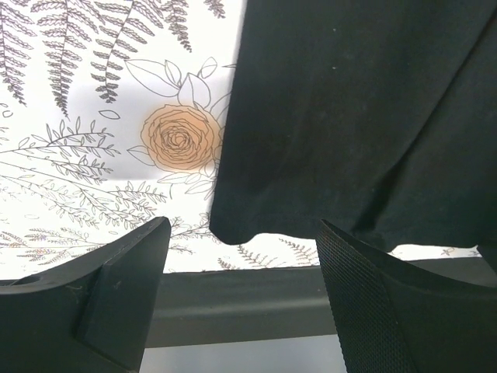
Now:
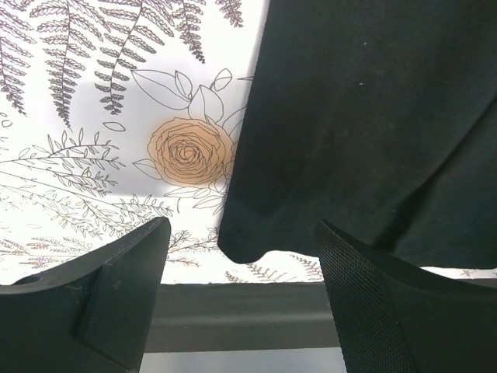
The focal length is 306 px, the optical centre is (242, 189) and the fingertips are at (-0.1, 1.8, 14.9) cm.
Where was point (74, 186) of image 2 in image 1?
[72, 174]
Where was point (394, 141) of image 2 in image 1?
[367, 121]
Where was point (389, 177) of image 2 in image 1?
[366, 156]
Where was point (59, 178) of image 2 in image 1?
[57, 167]
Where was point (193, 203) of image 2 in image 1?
[185, 189]
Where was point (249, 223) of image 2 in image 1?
[238, 207]
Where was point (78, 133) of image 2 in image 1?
[75, 121]
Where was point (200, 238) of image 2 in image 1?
[193, 224]
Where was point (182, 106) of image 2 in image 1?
[172, 93]
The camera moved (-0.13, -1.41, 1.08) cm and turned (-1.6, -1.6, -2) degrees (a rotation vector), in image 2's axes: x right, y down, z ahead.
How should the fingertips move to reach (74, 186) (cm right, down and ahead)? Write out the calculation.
In image 1: (72, 174)
Lens distortion: small
Corrected for the turn = (72, 174) rotated by (1.6, 1.6, 2) degrees = (83, 160)
Shift in y = 160 - 186 = -26 px
Pixels from centre = 160 - 189 = -29 px
Depth = (focal length · move down - pixels from centre · move ahead) / shift = (306 · (-1.41) - (-29) · 1.08) / (-26) = (-431.46 - (-31.32)) / (-26) = -400.14 / (-26) = 15.4 cm
Right of the camera = (x - centre x) · depth / focal length = (74 - 242) · 15.4 / 306 = -8.5 cm
Down from the camera = (y - centre y) · depth / focal length = (186 - 189) · 15.4 / 306 = -0.2 cm
From the fingertips = (right, down, depth) - fingertips = (-8.5, -0.2, 15.4) - (-0.1, 1.8, 14.9) = (-8.4, -2.0, 0.5) cm
Is that point where the fingertips would close? no
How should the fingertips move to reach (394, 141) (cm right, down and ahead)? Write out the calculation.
In image 1: (367, 121)
Lens distortion: small
Corrected for the turn = (367, 121) rotated by (1.6, 1.6, 2) degrees = (380, 116)
Shift in y = 116 - 141 = -25 px
Pixels from centre = 116 - 189 = -73 px
Depth = (focal length · move down - pixels from centre · move ahead) / shift = (306 · (-1.41) - (-73) · 1.08) / (-25) = (-431.46 - (-78.84)) / (-25) = -352.62 / (-25) = 14.1 cm
Right of the camera = (x - centre x) · depth / focal length = (394 - 242) · 14.1 / 306 = 7.0 cm
Down from the camera = (y - centre y) · depth / focal length = (141 - 189) · 14.1 / 306 = -2.2 cm
From the fingertips = (right, down, depth) - fingertips = (7.0, -2.2, 14.1) - (-0.1, 1.8, 14.9) = (7.1, -4.0, -0.8) cm
Is that point where the fingertips would close? no
